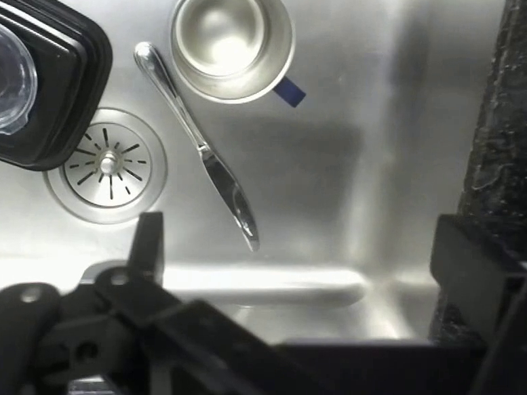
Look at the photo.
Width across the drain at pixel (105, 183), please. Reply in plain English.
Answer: Roughly 11.2 cm.
